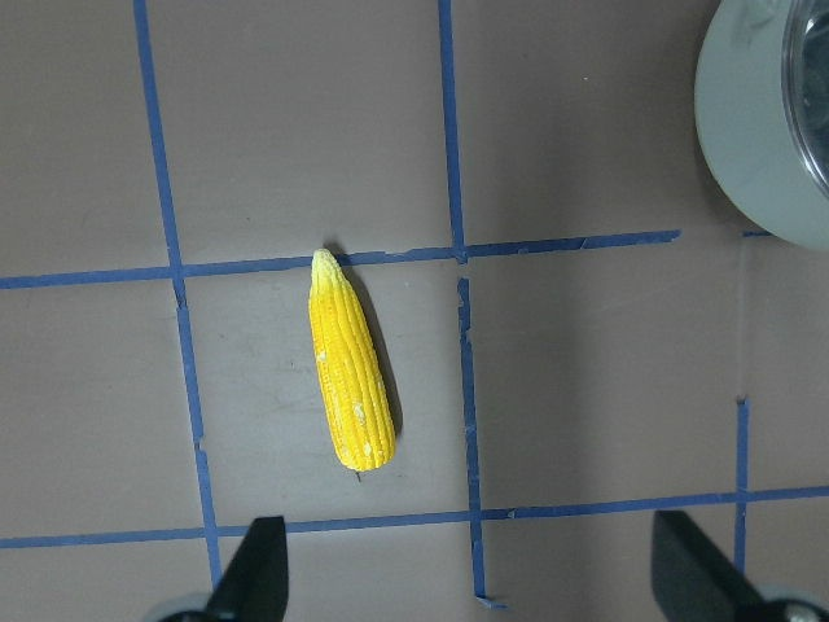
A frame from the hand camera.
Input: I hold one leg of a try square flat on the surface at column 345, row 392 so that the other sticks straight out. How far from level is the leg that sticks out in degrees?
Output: 89°
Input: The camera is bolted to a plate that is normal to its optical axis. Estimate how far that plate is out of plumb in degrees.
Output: 80°
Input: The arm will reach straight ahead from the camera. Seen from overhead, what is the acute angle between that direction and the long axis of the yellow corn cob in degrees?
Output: 14°
